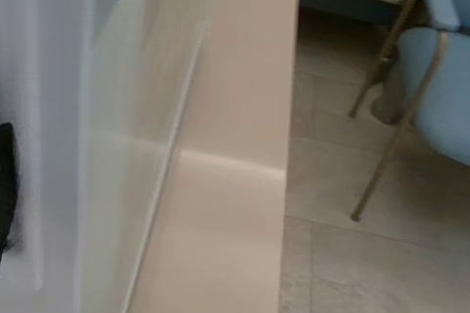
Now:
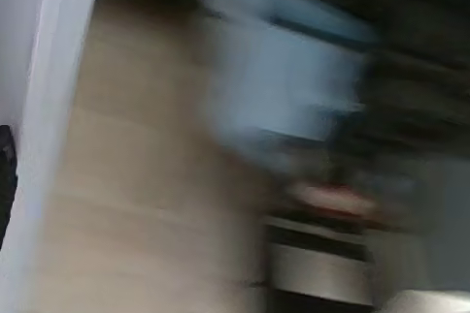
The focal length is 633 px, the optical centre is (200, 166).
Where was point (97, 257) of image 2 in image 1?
[313, 269]
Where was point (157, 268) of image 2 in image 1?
[371, 279]
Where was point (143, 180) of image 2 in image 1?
[343, 197]
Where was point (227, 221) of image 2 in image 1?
[430, 233]
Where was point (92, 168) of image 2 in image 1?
[294, 187]
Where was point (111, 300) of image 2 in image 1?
[333, 310]
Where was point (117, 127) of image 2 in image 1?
[310, 148]
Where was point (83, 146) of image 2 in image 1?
[282, 168]
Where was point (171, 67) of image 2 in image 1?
[350, 90]
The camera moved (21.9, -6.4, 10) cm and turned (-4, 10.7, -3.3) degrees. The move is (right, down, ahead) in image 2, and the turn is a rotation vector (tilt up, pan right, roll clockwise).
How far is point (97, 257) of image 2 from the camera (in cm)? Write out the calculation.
Same point in image 1: (313, 269)
Lens distortion: small
Without the rotation = (313, 269) rotated by (4, -10.7, 3.3) degrees = (188, 226)
Disparity in x = 188 - 97 = 91 px
Pixels from centre = 188 - 200 = -12 px
Depth = (focal length * move right - pixels from centre * move ahead) / disparity = (633 * 21.9 - (-12) * 10) / 91 = (13862.7 - (-120)) / 91 = 13982.7 / 91 = 153.7 cm
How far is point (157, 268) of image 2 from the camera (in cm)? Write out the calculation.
Same point in image 1: (371, 279)
Lens distortion: small
Without the rotation = (371, 279) rotated by (4, -10.7, 3.3) degrees = (243, 237)
Disparity in x = 243 - 157 = 86 px
Pixels from centre = 243 - 200 = 43 px
Depth = (focal length * move right - pixels from centre * move ahead) / disparity = (633 * 21.9 - 43 * 10) / 86 = (13862.7 - 430) / 86 = 13432.7 / 86 = 156.2 cm
